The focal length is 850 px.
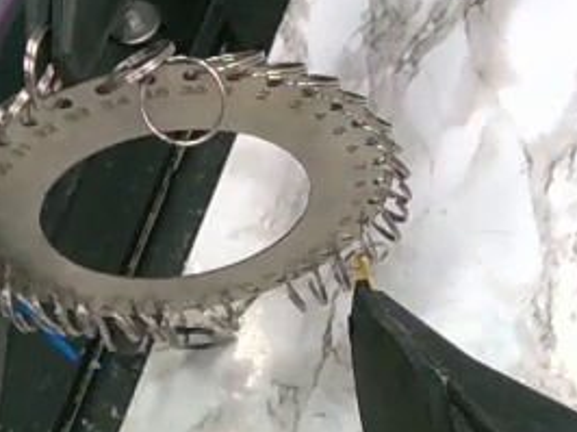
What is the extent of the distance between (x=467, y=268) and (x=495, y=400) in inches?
12.26

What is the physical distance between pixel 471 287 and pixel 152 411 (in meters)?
0.16

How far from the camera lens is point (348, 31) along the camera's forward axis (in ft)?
1.53

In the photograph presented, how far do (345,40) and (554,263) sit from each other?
16.1 centimetres

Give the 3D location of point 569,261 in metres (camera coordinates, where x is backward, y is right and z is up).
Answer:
(-0.399, 0.126, -0.021)

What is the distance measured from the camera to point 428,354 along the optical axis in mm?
114

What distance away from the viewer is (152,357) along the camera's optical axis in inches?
15.94

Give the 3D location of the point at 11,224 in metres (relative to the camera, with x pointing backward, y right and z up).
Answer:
(-0.247, -0.082, -0.003)

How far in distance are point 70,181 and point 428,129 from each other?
0.19 metres

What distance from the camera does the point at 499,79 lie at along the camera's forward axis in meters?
0.44

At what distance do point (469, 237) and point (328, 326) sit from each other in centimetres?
7.9

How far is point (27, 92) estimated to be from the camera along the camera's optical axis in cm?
21.1

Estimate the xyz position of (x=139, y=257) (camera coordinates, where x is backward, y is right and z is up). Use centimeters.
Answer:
(-43.1, -7.6, -2.1)

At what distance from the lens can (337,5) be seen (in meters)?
0.47

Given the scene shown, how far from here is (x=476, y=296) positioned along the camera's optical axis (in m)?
0.40

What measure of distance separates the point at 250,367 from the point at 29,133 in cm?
20.6

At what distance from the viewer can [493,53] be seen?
449 millimetres

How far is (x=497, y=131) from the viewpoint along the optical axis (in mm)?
430

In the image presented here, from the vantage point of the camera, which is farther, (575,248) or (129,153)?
(129,153)
